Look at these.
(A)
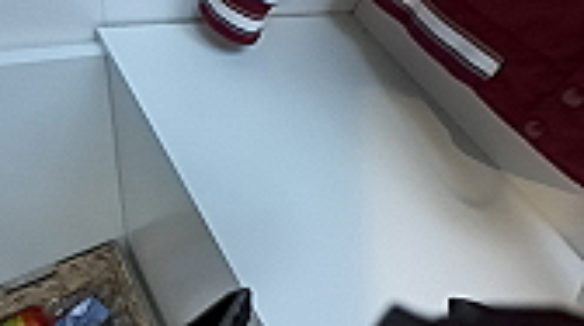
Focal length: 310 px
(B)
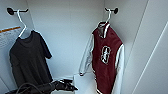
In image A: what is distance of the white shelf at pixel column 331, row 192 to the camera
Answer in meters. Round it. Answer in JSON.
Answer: {"value_m": 0.30}
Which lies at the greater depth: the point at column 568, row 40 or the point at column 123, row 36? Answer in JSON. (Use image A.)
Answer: {"value": "point at column 123, row 36"}
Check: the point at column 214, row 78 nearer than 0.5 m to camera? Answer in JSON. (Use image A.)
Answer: {"value": true}
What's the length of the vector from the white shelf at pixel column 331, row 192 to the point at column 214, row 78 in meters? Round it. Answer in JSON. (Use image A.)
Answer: {"value_m": 0.17}
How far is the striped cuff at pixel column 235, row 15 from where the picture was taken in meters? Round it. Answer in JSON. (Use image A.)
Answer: {"value_m": 0.31}
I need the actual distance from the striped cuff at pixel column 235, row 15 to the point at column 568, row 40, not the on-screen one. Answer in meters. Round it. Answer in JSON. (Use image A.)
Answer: {"value_m": 0.29}
